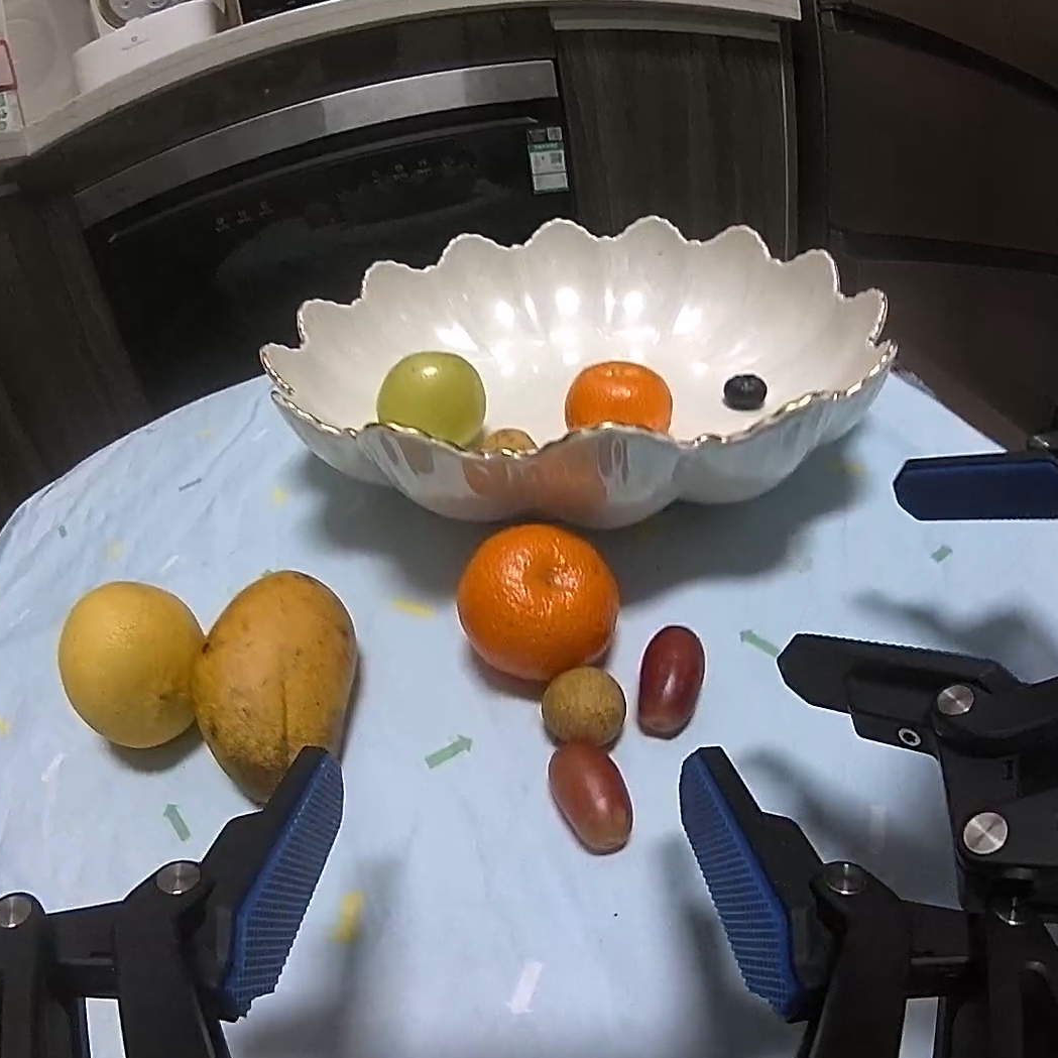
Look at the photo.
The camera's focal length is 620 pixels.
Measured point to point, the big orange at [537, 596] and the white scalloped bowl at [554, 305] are 263 mm apart.
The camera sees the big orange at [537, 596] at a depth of 169 mm.
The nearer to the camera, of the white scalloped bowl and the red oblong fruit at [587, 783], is the red oblong fruit.
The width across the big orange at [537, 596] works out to 45 mm.
